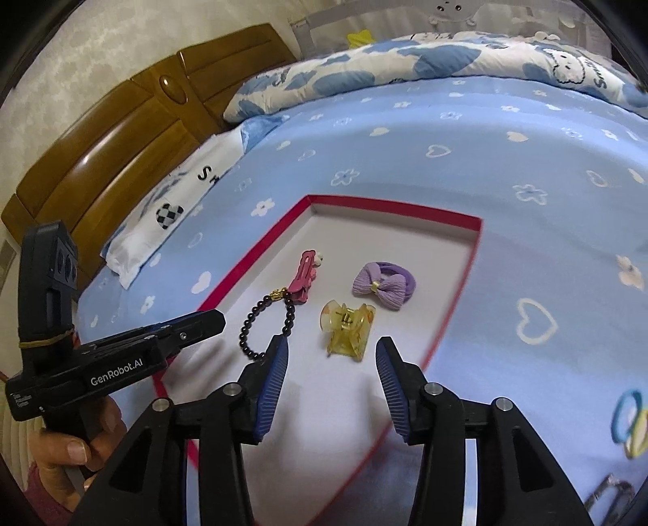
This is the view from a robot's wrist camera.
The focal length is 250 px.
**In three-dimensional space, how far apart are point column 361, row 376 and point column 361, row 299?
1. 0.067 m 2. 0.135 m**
1

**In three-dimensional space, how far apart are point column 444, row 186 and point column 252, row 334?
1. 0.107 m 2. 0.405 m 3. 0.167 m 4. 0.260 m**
4

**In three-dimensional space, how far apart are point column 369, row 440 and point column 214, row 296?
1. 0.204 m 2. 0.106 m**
1

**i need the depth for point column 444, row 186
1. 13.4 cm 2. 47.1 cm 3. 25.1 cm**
3

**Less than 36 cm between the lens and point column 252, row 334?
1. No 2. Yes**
2

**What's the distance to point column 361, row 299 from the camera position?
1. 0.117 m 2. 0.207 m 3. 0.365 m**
2

